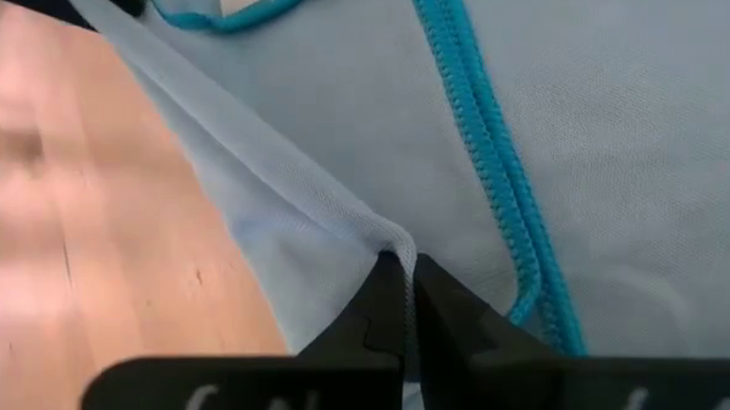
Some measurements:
Prompt: How far is point 599,26 from where the picture was taken (mm)? Just the number.
Response: 100

Prompt: How far away does point 280,243 sit from the point where this was shot (mm)? Just the number.
Response: 140

Prompt: Quick one: depth of point 530,321 (mm)? Just the number.
Response: 102

Prompt: In this picture, how far from the camera is point 341,53 (mm)? Just the number.
Response: 135

Prompt: Work out how far point 211,10 is from point 530,321. Answer in mm. Just the number.
Response: 166

Prompt: Which lies at the greater depth: point 397,323 or point 211,10?
Response: point 211,10

Prompt: distance camera point 153,53
Answer in mm. Just the number.
Response: 157

